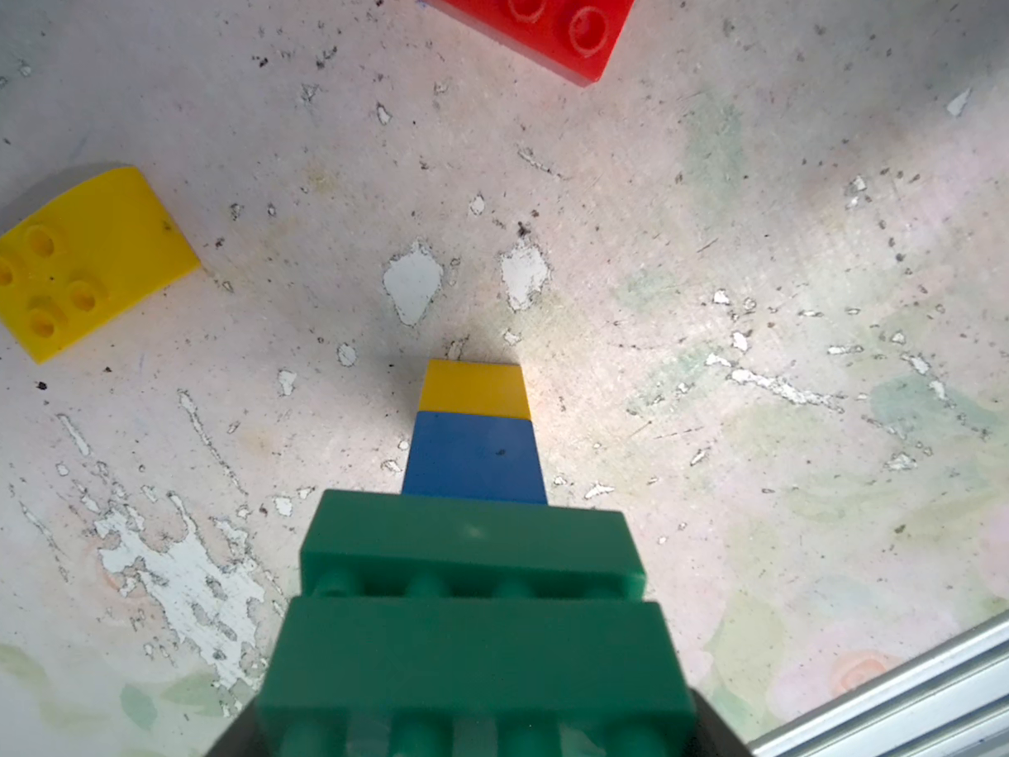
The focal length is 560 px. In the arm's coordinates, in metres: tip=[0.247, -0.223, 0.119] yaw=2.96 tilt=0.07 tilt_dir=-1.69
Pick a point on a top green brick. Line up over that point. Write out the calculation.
Top green brick: pixel (470, 658)
Where the gripper would land: (474, 697)
Gap right in the picture ~ -0.001 m
Gap up in the picture ~ 0.025 m
Picture right, in the arm's axes = (cos(yaw), sin(yaw)) = (cos(2.96), sin(2.96)) = (-0.984, 0.181)
Picture up, in the arm's axes = (-sin(yaw), cos(yaw)) = (-0.181, -0.984)
Move = gap right * picture right + gap up * picture up = -0.001 * (-0.984, 0.181) + 0.025 * (-0.181, -0.984) = (-0.004, -0.025) m
Target = tip + move = (0.247, -0.223) + (-0.004, -0.025) = (0.243, -0.248) m
Distance to move = sqrt((-0.004)**2 + (-0.025)**2) = 0.025 m
Lined up to begin with (within 0.02 m)? 0.025 >= 0.02, so no
